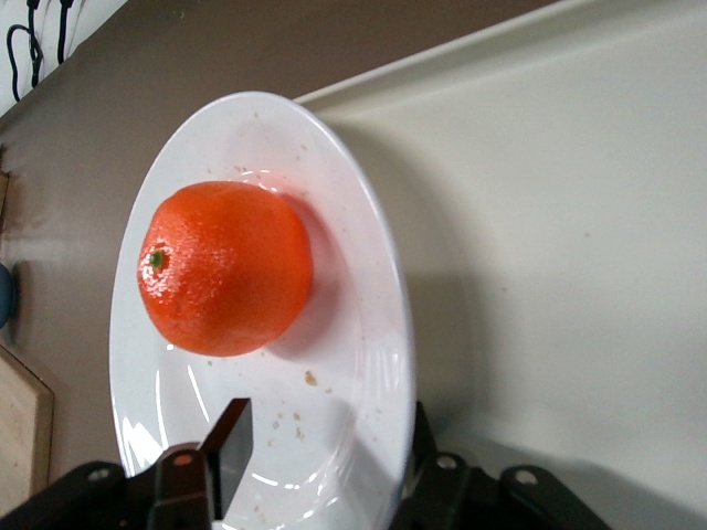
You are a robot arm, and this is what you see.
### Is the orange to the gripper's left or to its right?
left

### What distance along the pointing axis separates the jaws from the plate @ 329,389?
2.1 cm

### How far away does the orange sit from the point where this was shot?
15.5 cm

